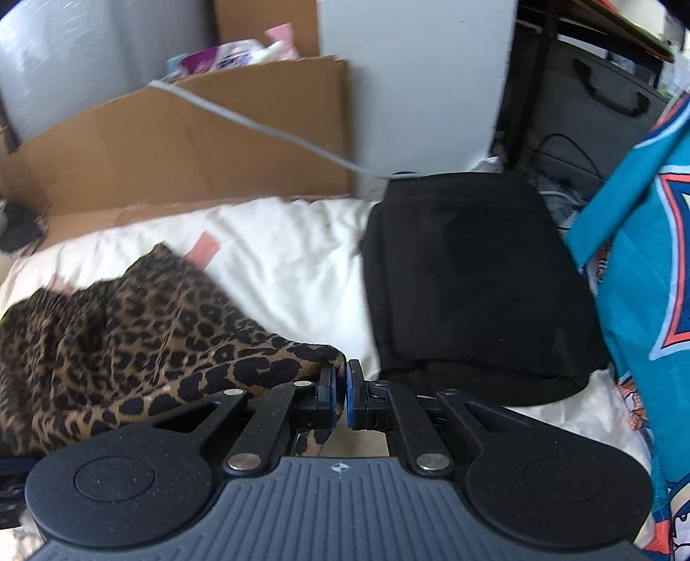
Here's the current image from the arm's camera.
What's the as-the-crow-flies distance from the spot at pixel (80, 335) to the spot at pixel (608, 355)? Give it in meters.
Around 0.584 m, point to point.
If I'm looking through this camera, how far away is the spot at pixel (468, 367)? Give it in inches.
Close to 10.0 in.
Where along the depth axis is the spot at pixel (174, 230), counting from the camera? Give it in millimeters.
Around 417 mm.
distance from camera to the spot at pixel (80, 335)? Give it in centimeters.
The depth is 27.2 cm.
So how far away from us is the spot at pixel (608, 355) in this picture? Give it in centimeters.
I'd say 24.8 cm.
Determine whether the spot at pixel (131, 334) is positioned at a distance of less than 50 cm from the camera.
Yes.
